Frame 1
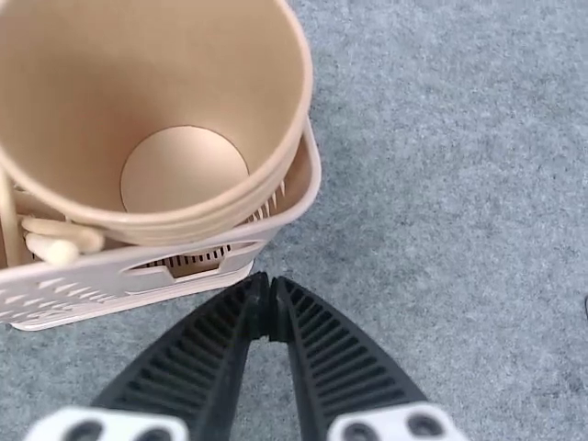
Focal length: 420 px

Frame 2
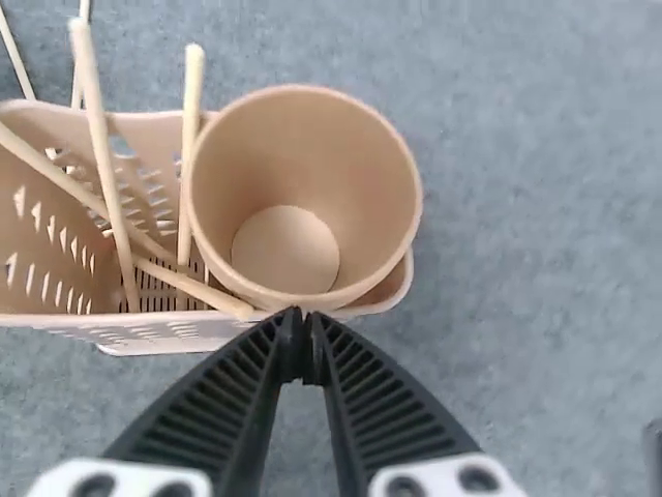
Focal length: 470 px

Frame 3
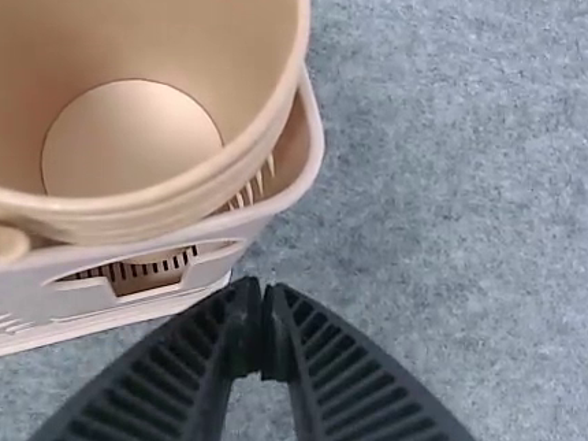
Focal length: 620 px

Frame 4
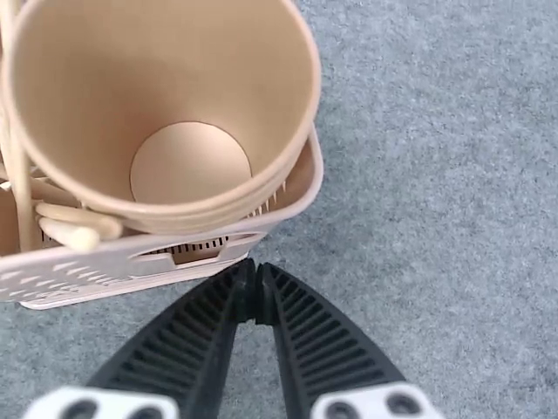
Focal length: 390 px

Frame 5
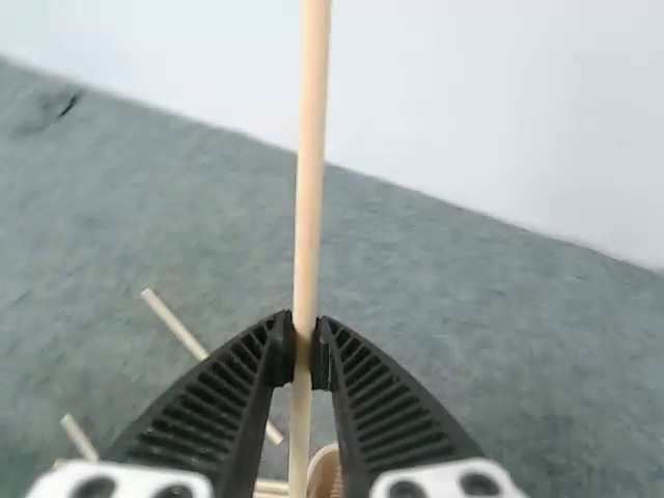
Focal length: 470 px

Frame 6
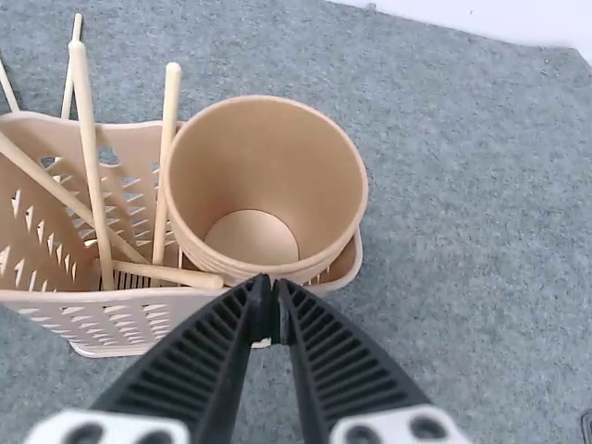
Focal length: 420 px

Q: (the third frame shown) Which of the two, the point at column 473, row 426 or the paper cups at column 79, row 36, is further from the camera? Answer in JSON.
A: {"result": "point at column 473, row 426"}
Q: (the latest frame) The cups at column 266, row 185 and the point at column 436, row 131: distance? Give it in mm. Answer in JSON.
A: {"result_mm": 280}
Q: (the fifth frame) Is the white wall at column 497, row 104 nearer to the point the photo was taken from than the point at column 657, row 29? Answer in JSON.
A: {"result": false}
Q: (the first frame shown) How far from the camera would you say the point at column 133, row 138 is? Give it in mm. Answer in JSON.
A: {"result_mm": 169}
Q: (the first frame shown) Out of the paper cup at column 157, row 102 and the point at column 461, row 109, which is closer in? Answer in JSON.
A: {"result": "paper cup at column 157, row 102"}
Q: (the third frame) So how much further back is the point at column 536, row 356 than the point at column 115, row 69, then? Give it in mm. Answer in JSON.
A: {"result_mm": 127}
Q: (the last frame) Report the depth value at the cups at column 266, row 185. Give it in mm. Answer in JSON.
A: {"result_mm": 212}
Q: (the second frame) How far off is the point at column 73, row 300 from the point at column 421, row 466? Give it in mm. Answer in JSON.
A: {"result_mm": 204}
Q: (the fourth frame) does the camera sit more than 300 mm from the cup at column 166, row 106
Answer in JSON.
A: {"result": false}
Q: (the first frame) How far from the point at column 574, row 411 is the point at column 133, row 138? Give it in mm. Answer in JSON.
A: {"result_mm": 335}
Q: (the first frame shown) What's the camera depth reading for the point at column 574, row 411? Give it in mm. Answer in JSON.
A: {"result_mm": 291}
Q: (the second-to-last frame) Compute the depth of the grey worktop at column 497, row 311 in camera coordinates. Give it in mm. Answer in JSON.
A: {"result_mm": 444}
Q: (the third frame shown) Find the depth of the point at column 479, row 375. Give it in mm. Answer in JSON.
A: {"result_mm": 296}
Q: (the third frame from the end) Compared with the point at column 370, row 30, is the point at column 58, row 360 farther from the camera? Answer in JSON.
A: {"result": false}
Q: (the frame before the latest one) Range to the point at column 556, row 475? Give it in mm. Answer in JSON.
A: {"result_mm": 362}
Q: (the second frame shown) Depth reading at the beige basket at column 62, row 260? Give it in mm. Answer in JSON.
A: {"result_mm": 215}
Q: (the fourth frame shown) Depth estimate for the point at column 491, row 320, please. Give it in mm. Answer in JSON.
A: {"result_mm": 298}
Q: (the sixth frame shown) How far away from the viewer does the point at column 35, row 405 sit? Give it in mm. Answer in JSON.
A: {"result_mm": 263}
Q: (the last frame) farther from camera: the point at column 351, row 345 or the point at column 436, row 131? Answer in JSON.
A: {"result": "point at column 436, row 131"}
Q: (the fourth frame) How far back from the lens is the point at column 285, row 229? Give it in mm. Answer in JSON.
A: {"result_mm": 285}
